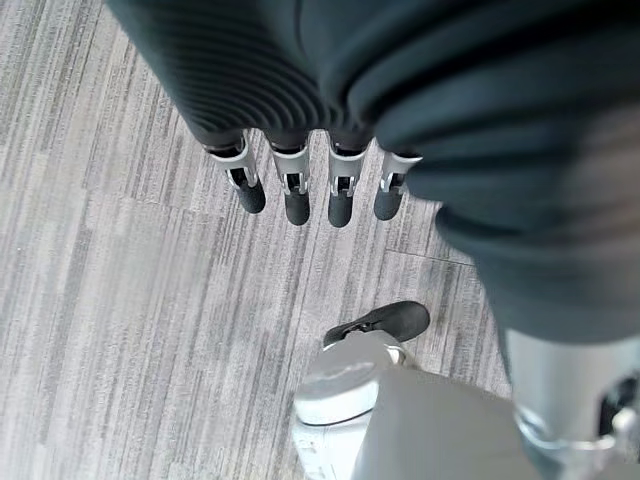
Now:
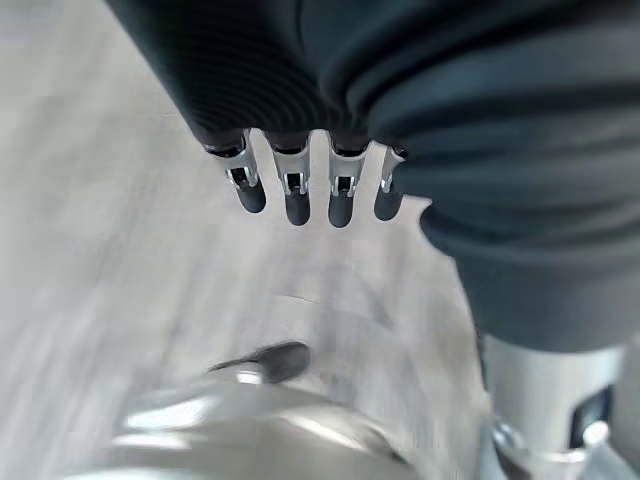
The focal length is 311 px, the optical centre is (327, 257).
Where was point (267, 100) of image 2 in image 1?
on the gripper
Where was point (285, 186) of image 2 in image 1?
on the gripper
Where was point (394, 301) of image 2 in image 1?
hidden
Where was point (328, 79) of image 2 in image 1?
on the gripper
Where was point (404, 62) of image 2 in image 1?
on the gripper
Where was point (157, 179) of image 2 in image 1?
hidden
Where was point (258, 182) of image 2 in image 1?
on the gripper
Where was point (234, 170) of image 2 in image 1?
on the gripper
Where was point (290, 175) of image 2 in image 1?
on the gripper
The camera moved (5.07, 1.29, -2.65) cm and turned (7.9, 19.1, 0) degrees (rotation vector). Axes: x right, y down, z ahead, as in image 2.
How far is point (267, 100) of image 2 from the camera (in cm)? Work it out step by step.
Match in image 1: it moves with the camera, so can't triangulate
Depth by eye ≈ 8.3 cm
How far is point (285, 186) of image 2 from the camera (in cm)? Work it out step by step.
Match in image 1: it moves with the camera, so can't triangulate
Depth by eye ≈ 17.4 cm
